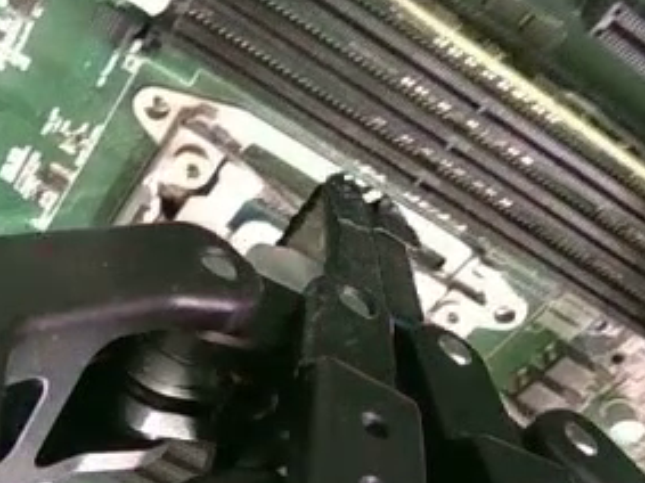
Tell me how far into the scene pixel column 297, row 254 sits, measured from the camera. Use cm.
13.5 centimetres
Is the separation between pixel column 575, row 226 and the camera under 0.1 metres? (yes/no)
no
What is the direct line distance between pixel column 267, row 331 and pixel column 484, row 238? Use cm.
10.0 centimetres
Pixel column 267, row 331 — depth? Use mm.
113 millimetres
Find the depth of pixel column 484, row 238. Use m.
0.203 metres
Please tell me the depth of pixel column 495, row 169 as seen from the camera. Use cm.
19.1 centimetres
